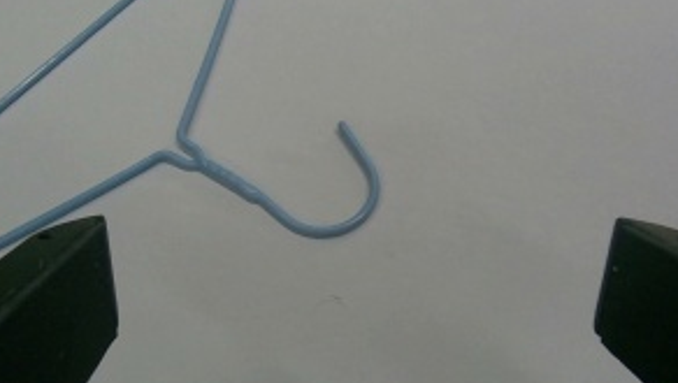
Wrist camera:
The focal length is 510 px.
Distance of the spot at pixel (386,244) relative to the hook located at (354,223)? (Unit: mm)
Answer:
16
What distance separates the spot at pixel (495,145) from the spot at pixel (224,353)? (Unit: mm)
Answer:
154
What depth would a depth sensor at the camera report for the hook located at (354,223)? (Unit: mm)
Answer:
218
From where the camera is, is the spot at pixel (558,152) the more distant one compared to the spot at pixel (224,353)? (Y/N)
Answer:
Y
